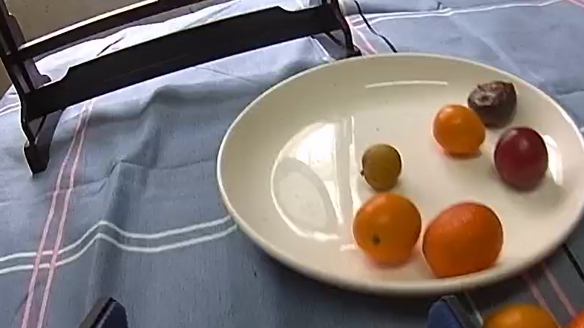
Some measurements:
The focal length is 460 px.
Please give distance of the orange tomato at pixel [387, 224] from the white plate at pixel [289, 161].
Answer:
12 cm
How far does the camera sit from the white plate?
Answer:
34 cm
Looking at the orange tomato at pixel [387, 224], how wide is it?
Answer:
4 cm
How far away from the viewer does the orange tomato at pixel [387, 224] sit?
Answer:
24 cm
